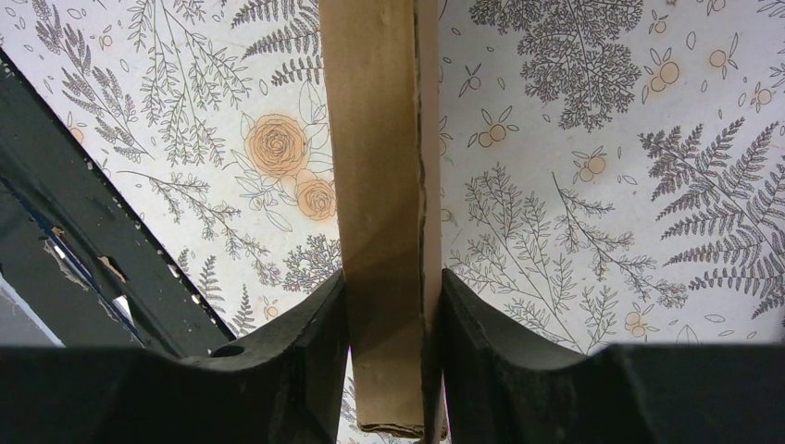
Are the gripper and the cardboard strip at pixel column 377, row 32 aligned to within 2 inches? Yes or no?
No.

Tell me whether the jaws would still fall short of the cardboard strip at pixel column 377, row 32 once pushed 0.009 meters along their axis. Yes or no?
Yes.

